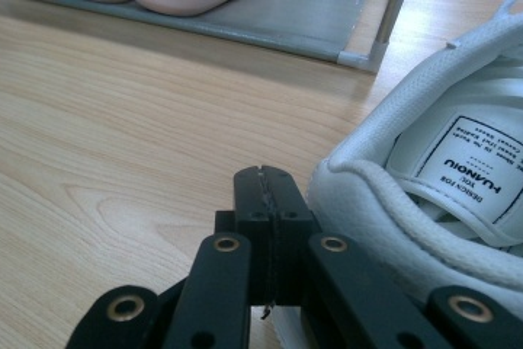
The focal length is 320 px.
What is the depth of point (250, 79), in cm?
27.0
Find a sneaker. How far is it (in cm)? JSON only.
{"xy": [424, 186], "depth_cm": 13.2}
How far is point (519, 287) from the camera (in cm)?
6.7
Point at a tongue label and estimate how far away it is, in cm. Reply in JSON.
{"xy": [478, 166], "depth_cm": 12.4}
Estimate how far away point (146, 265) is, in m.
0.171
